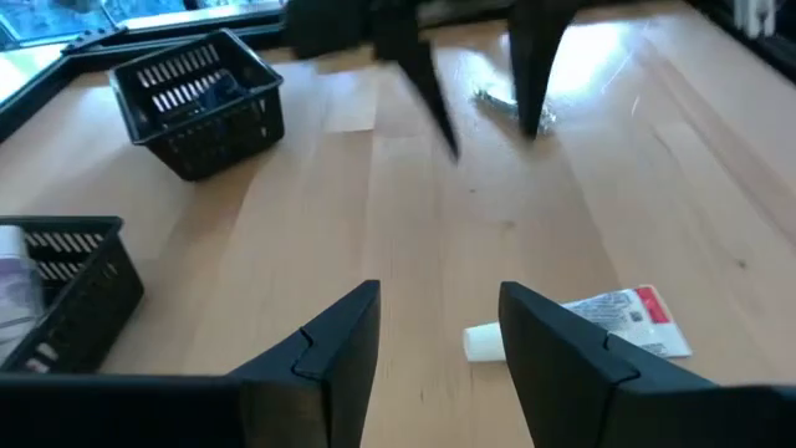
Q1. Quick one, camera's view: which side of the small silvery sachet at [498, 97] is farther from the gripper, right or left? Format: JSON
A1. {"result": "right"}

Q2. If a sheet were pulled sideways across the picture so it covered the small silvery sachet at [498, 97] before the tube at [634, 319], which side would it come from, left or right? Format: JSON
A2. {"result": "left"}

Q3. Scanning the photo from top to bottom, which of the small silvery sachet at [498, 97] or the tube at [634, 319] would you reach first? Format: JSON
A3. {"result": "the small silvery sachet"}

Q4. Which side, left or right, should the arm veer to deliberately nudge the tube at [634, 319]? Format: JSON
A4. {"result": "right"}

